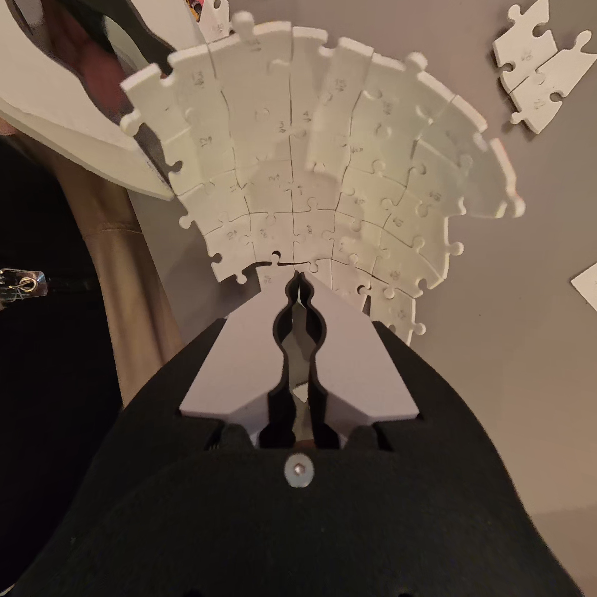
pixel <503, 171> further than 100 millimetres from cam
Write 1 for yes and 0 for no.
0
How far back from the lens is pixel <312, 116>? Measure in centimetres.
9.5 centimetres from the camera.
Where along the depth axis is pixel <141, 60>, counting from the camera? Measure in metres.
About 0.117 metres.
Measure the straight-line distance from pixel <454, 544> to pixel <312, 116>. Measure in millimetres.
My estimate is 124 millimetres.
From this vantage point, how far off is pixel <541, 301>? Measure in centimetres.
Its depth is about 13.2 centimetres.
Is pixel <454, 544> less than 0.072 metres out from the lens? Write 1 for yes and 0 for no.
1
